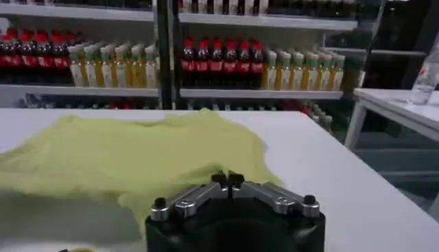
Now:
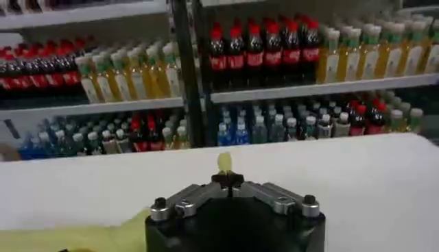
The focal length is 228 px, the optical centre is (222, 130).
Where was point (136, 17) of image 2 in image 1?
[122, 22]
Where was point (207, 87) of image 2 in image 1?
[177, 84]
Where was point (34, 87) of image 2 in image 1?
[24, 66]
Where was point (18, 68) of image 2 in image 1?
[11, 48]
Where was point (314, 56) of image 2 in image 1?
[259, 69]
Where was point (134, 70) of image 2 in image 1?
[118, 62]
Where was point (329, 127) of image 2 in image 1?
hidden
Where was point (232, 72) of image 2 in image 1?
[198, 73]
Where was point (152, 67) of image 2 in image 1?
[134, 62]
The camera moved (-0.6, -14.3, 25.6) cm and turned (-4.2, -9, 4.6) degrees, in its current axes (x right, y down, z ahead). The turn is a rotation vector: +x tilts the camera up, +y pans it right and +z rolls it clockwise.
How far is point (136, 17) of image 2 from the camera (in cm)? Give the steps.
Same point in image 1: (122, 22)
Lens distortion: small
Corrected for the turn = (122, 22) rotated by (4.2, 9, -4.6) degrees = (151, 15)
Parallax in x = 151 - 136 = 15 px
Pixels from centre = 151 - 222 = -71 px
Depth = (focal length * move right - pixels from centre * move ahead) / parallax = (228 * (-0.6) - (-71) * 25.6) / 15 = (-136.8 - (-1817.6)) / 15 = 1680.8 / 15 = 112.1 cm
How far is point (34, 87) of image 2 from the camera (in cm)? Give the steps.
Same point in image 1: (24, 66)
Lens distortion: small
Corrected for the turn = (24, 66) rotated by (4.2, 9, -4.6) degrees = (72, 69)
Parallax in x = 72 - 34 = 38 px
Pixels from centre = 72 - 222 = -150 px
Depth = (focal length * move right - pixels from centre * move ahead) / parallax = (228 * (-0.6) - (-150) * 25.6) / 38 = (-136.8 - (-3840)) / 38 = 3703.2 / 38 = 97.5 cm
